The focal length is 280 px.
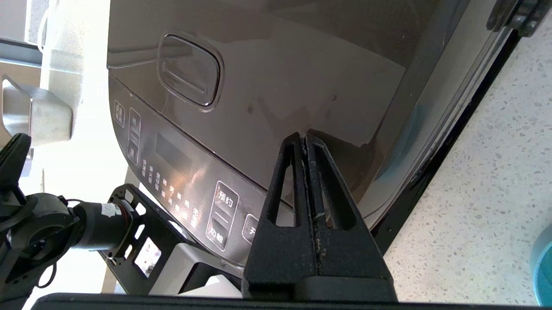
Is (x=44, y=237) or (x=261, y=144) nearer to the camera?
(x=261, y=144)

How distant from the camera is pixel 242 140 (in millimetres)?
152

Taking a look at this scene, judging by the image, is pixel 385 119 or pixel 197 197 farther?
pixel 197 197

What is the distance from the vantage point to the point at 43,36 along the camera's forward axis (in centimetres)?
89.9

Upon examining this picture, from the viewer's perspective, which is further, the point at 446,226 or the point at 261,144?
the point at 446,226

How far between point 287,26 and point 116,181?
0.651 meters

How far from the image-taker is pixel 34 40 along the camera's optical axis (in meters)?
0.877

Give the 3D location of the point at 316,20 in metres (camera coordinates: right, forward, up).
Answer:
(0.017, 0.117, 0.057)

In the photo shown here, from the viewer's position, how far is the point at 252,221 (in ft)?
0.501

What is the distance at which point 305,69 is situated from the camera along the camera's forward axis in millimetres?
124

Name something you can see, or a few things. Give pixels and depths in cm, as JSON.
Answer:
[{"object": "latch button", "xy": [190, 71], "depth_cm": 17.2}]

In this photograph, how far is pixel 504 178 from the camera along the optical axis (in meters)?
0.245

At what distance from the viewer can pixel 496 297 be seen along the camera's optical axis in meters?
0.254

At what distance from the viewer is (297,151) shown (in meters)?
0.117

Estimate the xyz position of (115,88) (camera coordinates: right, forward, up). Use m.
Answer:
(-0.137, 0.235, 0.057)

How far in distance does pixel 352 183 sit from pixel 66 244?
0.507 metres

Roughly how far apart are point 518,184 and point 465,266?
91 mm

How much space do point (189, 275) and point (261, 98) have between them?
39.3 centimetres
